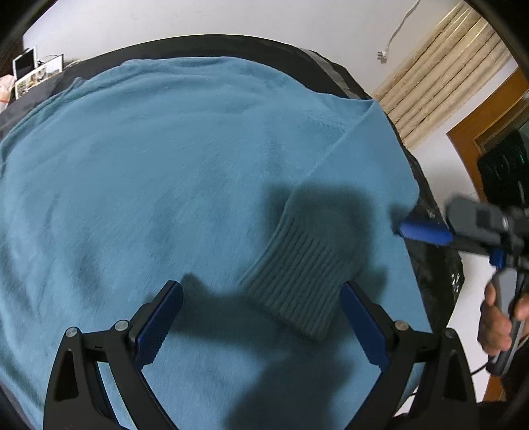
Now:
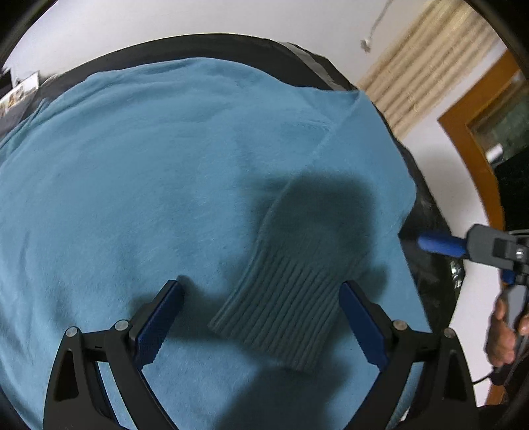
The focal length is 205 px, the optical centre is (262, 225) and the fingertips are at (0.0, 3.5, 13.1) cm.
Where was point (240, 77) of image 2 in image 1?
[268, 79]
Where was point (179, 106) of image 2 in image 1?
[216, 99]
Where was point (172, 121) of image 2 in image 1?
[206, 112]
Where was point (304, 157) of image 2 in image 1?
[322, 153]
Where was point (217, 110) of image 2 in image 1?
[248, 105]
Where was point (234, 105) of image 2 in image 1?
[263, 102]
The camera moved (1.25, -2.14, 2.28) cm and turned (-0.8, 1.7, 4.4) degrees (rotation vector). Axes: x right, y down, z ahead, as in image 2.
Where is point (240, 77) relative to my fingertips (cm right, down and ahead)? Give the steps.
Same point in image 1: (268, 79)
Lens distortion: too large to triangulate
Estimated depth ≈ 18.7 cm
Right of the camera ≈ -2.5 cm
Down from the camera ≈ -16.8 cm
From the fingertips = (right, down, depth) − fingertips = (-2.5, -16.8, 18.7) − (0.0, 3.5, 13.1) = (-2.5, -20.3, 5.6) cm
Is that point where the fingertips would close? no
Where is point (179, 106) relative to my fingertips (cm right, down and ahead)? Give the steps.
Same point in image 1: (216, 99)
Lens distortion: too large to triangulate
Estimated depth ≈ 15.3 cm
Right of the camera ≈ -7.6 cm
Down from the camera ≈ -10.9 cm
From the fingertips = (right, down, depth) − fingertips = (-7.6, -10.9, 15.3) − (0.0, 3.5, 13.1) = (-7.6, -14.4, 2.2) cm
Is that point where the fingertips would close? no
